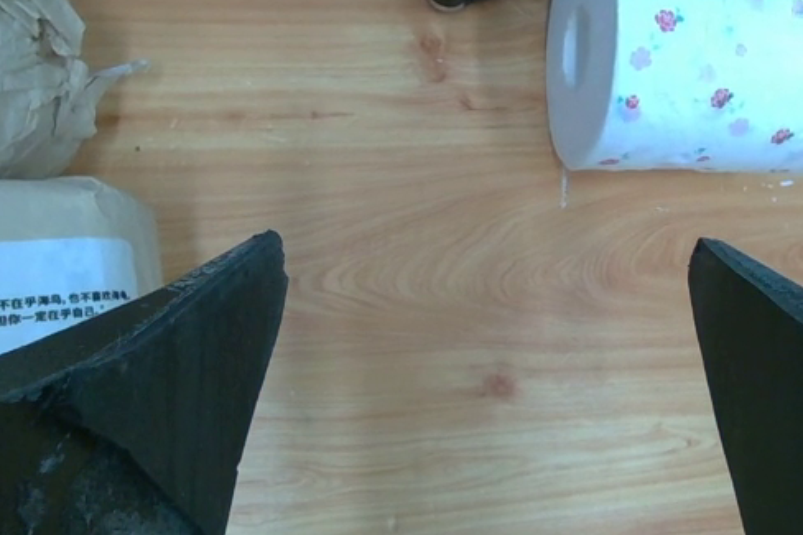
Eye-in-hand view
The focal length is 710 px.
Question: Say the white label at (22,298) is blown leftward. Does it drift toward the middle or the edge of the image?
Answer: the edge

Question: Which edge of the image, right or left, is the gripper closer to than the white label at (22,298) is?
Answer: right

